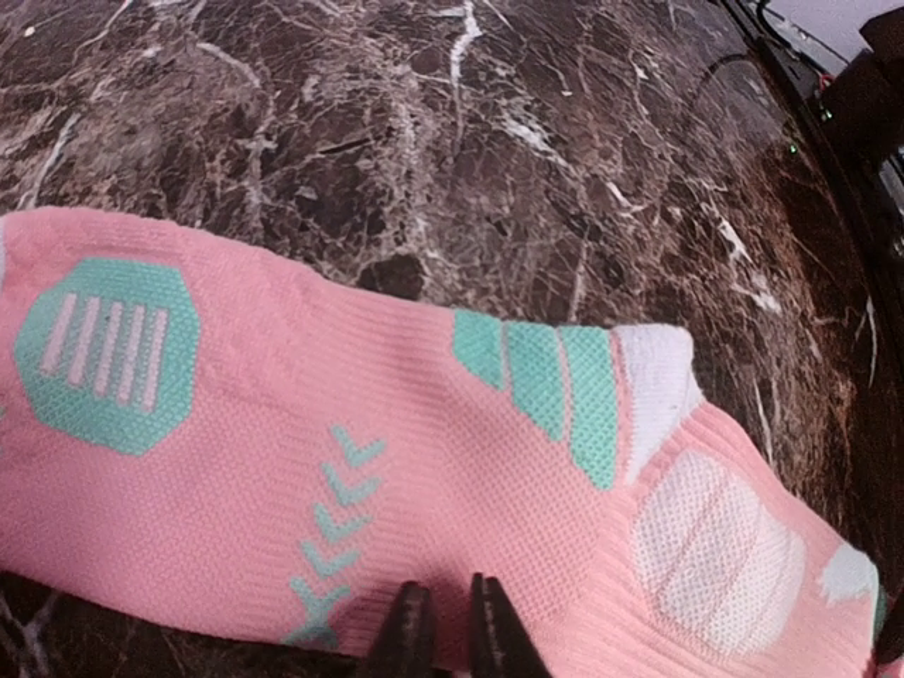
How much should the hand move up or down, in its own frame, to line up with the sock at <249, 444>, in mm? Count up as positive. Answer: 32
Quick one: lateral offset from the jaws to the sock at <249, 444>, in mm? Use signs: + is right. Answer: -40
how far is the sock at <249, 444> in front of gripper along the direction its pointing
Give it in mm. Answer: 11
